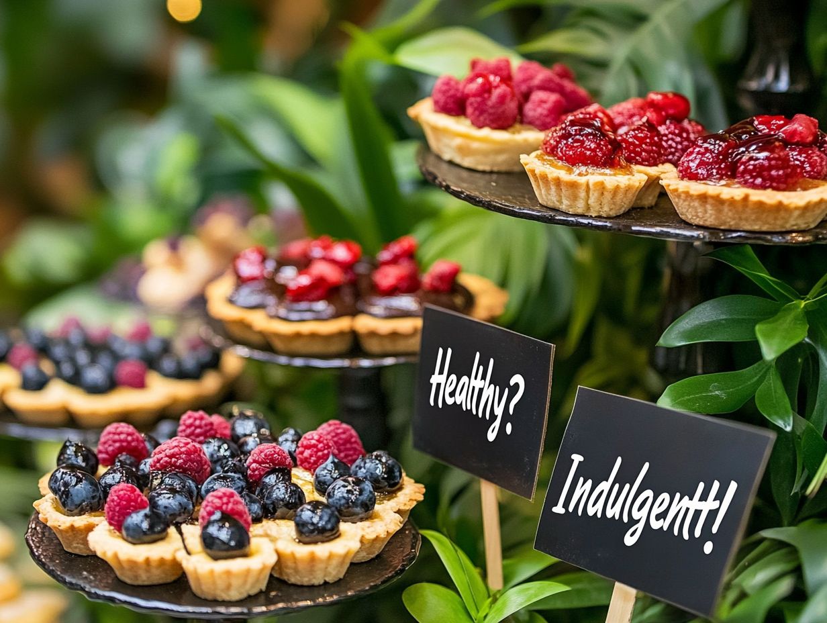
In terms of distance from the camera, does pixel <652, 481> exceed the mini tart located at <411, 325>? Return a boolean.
false
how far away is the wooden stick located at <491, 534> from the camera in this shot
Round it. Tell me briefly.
The z-distance from the camera to the wooden stick located at <491, 534> is 76 centimetres.
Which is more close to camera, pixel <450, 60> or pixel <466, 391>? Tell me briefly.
Of the two, pixel <450, 60> and pixel <466, 391>, the one nearest the camera is pixel <466, 391>.
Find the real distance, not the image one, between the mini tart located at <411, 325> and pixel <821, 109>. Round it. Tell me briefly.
Going straight from the mini tart located at <411, 325> to pixel <821, 109> covers 28 centimetres.
